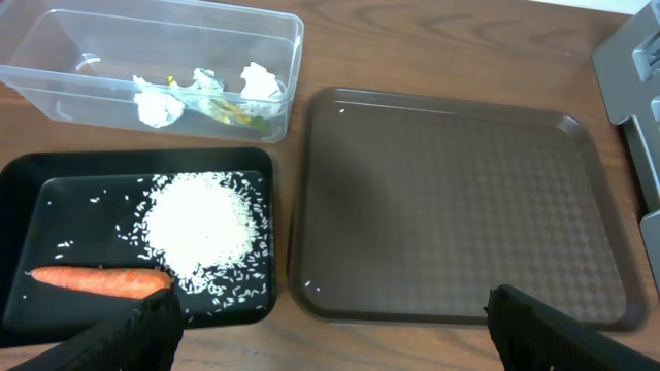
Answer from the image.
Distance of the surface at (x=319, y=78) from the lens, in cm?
48.4

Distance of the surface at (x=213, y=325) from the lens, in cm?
33.2

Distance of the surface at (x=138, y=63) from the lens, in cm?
46.1

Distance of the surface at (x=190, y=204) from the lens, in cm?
38.2

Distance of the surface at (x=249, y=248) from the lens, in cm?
36.8

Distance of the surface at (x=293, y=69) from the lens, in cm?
35.5

